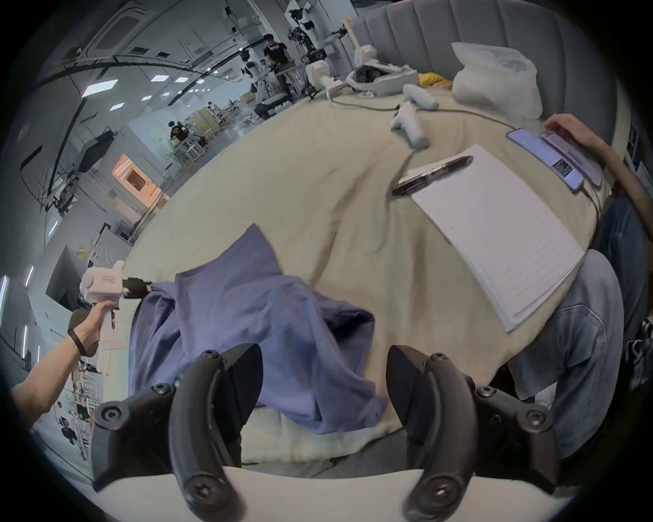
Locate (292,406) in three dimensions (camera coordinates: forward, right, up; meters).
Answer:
(0.125, -0.027, -0.117)

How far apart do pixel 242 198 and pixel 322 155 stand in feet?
0.605

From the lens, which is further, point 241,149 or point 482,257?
point 241,149

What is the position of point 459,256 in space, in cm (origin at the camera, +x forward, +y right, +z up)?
(15.2, 12.3, 0.5)

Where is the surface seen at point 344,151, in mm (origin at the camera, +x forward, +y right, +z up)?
(309, 32, 196)

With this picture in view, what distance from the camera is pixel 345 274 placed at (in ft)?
0.623

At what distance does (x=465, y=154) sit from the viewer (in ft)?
0.672

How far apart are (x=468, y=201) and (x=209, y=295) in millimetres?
352

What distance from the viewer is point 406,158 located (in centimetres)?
24.4

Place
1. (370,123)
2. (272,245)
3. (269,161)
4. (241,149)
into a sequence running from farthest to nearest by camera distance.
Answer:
1. (241,149)
2. (269,161)
3. (370,123)
4. (272,245)

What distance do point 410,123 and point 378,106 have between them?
0.213 metres

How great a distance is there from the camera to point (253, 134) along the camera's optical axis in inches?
27.38

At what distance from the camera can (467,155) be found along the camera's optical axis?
0.201 m

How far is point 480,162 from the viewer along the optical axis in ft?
0.617

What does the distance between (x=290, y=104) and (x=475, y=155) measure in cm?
338.9

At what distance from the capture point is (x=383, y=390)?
12.5 centimetres

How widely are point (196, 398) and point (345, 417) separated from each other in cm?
10.5

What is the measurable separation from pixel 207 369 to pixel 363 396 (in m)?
0.105

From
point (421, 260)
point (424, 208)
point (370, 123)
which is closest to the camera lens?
point (421, 260)

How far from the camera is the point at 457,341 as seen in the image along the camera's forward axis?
0.396 feet

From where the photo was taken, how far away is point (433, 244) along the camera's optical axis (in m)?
0.168

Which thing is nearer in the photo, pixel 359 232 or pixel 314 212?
pixel 359 232

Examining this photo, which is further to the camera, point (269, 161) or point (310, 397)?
point (269, 161)
